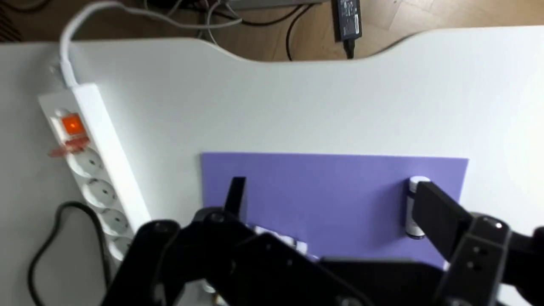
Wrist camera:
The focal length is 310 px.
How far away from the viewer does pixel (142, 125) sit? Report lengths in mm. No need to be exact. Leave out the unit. 386
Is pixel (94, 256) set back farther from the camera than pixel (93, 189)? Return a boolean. True
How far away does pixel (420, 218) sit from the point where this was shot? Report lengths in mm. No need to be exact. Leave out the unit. 153
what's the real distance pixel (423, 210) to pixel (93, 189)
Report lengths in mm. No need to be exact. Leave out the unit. 390
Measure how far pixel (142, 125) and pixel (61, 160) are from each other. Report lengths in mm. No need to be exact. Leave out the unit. 130
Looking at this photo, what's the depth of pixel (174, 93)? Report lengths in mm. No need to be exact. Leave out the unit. 369
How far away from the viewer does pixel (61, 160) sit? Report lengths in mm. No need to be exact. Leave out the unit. 415
